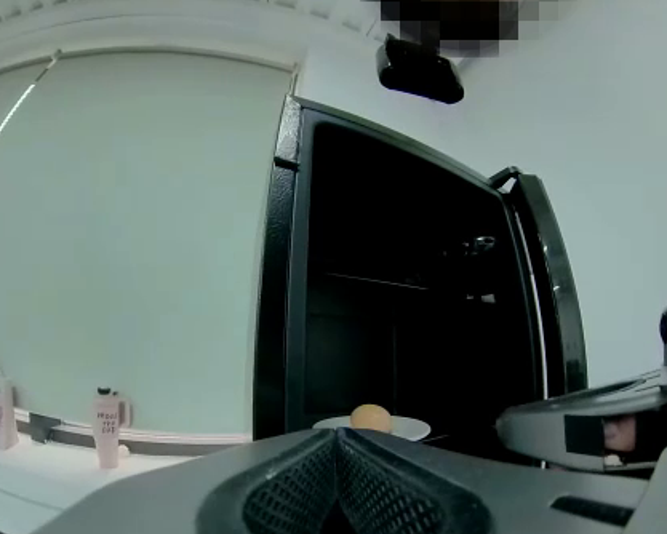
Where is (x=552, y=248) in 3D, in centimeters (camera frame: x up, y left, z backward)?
(4.1, -32.6, -29.3)

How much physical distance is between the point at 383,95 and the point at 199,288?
1.54m

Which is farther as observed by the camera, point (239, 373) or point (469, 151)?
point (469, 151)

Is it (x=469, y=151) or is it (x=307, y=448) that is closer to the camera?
(x=307, y=448)

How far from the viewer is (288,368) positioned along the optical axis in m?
0.15

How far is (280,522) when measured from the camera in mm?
55

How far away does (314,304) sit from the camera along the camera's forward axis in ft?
1.63

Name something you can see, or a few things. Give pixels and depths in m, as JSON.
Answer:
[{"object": "food", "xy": [371, 419], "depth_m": 0.257}]

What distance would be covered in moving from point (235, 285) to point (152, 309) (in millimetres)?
322

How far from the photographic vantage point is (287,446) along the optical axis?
0.07 m

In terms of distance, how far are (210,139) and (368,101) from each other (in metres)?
0.90

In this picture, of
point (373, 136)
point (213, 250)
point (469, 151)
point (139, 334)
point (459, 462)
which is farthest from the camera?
point (469, 151)

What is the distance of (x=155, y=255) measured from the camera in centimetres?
81.8

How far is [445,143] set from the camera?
4.947ft

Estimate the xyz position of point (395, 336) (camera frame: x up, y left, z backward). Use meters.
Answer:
(-0.165, -0.151, -0.552)

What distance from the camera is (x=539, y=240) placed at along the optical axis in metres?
0.30

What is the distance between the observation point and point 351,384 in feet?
1.55

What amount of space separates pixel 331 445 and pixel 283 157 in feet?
0.69
